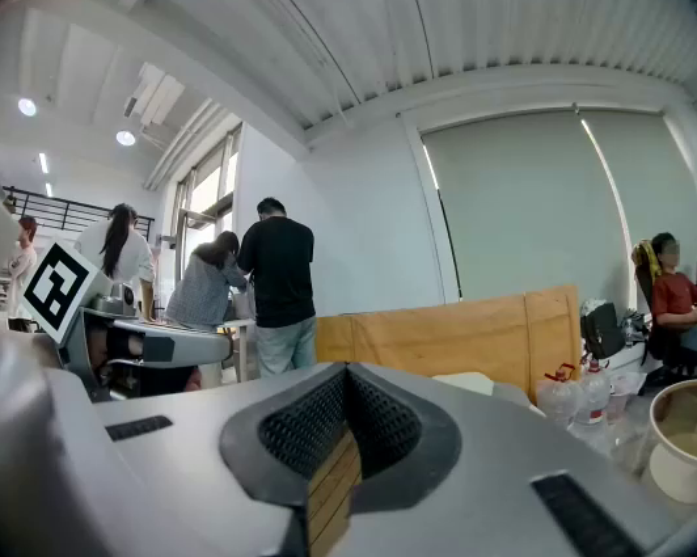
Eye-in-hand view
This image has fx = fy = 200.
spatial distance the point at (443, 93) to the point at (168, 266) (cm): 536.4
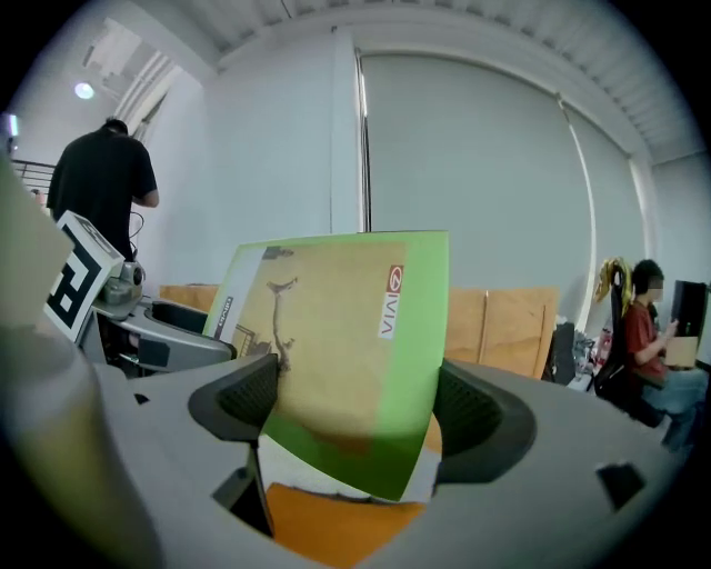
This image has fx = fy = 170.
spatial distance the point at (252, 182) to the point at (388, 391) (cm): 85.0
